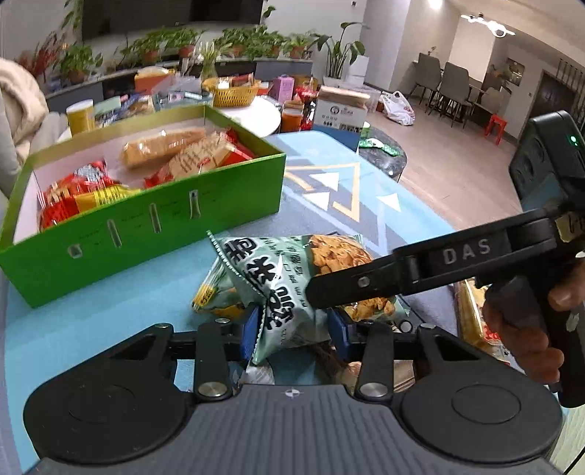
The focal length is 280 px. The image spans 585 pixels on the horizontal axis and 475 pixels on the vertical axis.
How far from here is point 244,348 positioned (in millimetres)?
98

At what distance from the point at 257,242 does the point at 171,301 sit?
93mm

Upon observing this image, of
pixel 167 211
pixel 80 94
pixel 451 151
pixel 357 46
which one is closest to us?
pixel 167 211

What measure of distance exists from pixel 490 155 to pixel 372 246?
11.215ft

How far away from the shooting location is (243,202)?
0.25 meters

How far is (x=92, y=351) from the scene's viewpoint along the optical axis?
0.490 feet

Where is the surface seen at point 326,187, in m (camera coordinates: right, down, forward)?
(0.043, -0.064, 0.346)

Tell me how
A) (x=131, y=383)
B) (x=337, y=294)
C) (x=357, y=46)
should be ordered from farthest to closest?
1. (x=357, y=46)
2. (x=337, y=294)
3. (x=131, y=383)

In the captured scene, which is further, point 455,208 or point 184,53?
point 184,53

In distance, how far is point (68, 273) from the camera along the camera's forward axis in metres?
0.17

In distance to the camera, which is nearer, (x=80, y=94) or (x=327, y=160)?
(x=327, y=160)

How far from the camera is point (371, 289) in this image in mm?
122

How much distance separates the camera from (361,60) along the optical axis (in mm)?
2646

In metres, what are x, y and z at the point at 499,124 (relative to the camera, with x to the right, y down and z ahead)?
(3.330, -1.852, 3.241)

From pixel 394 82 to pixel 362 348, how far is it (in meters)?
4.48

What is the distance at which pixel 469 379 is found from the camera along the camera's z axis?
0.06 meters

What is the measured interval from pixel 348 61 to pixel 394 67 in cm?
130.9

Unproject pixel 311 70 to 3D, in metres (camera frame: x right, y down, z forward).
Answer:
(0.200, -1.787, 2.566)

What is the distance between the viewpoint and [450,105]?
366.0 cm

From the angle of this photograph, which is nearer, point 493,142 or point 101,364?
point 101,364

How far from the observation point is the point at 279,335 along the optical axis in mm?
134

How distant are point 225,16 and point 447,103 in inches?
136.58

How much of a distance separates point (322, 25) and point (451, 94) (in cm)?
198.7
